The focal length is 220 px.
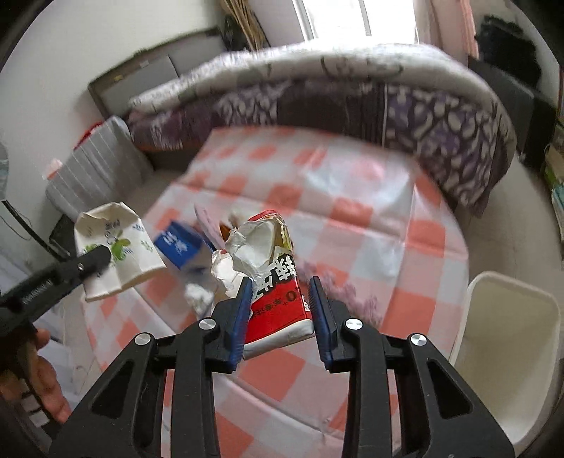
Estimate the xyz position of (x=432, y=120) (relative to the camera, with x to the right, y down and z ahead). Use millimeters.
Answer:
(297, -219, 312)

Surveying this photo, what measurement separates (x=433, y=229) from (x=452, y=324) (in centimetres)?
13.1

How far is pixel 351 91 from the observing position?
0.39 metres

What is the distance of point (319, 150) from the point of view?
16.07 inches

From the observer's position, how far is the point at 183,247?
0.30 m

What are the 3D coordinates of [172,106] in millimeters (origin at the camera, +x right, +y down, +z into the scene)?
(-549, -623, 853)

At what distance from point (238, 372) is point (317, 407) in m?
0.10

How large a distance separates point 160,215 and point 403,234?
0.47 meters

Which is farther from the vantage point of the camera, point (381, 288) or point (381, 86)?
point (381, 86)

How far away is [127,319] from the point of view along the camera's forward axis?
28.5cm

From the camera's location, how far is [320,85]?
0.44m

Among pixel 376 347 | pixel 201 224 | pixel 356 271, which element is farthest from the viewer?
pixel 201 224

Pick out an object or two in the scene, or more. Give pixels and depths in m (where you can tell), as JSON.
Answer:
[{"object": "crumpled red-and-white carton", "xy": [271, 288], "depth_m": 0.108}, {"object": "white bin", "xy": [508, 352]}]

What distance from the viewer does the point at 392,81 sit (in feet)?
1.17

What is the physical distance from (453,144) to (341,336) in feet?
1.44

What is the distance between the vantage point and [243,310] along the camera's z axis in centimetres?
8.7

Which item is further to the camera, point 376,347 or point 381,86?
point 381,86

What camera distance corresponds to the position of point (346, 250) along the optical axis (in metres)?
0.27
